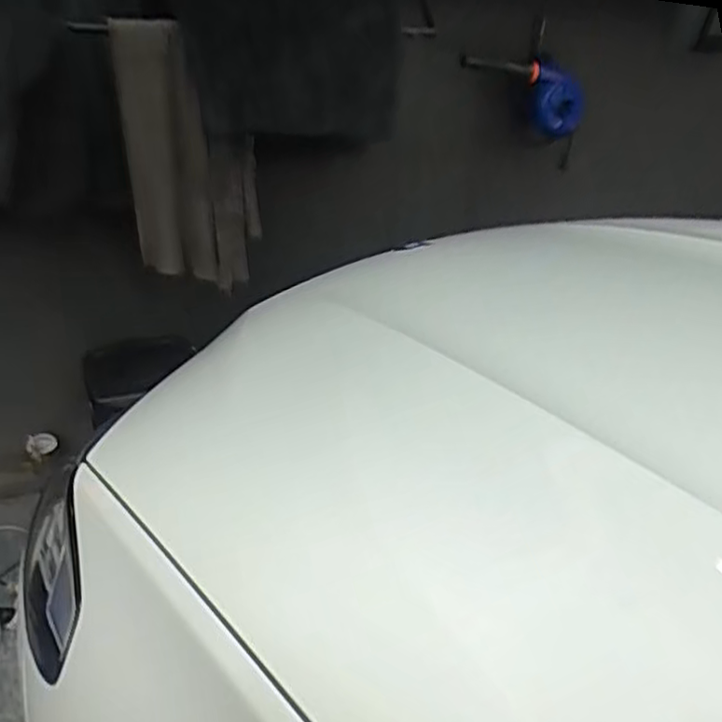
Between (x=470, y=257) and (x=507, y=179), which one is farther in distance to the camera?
(x=507, y=179)

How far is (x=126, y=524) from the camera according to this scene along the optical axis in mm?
706

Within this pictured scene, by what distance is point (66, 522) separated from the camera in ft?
2.452

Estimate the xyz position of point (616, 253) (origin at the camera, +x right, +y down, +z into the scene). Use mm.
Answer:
(508, -214, 1344)

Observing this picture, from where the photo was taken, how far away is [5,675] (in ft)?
5.032

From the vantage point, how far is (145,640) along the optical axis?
2.102ft

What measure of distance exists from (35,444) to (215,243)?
0.941 m

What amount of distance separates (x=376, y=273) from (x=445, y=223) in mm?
485

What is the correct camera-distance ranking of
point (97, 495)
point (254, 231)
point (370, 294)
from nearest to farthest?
point (97, 495), point (370, 294), point (254, 231)

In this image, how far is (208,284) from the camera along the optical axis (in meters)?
1.587

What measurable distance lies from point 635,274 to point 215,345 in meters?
0.842

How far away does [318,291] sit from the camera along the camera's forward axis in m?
1.217

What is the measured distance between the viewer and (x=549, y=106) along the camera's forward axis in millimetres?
1509

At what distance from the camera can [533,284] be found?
1338mm

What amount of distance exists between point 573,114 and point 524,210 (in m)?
0.300

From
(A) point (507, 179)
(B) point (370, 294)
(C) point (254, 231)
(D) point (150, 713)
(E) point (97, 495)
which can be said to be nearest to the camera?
(D) point (150, 713)

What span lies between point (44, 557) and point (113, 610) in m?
0.158

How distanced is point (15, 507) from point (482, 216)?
1.523 metres

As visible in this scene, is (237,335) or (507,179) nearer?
(237,335)

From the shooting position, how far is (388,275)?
4.198ft

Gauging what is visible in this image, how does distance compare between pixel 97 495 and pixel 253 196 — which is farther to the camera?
pixel 253 196

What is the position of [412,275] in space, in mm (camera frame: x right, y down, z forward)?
(99, -164, 1297)

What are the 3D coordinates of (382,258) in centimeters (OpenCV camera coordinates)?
(4.2, -19.5, 129.0)
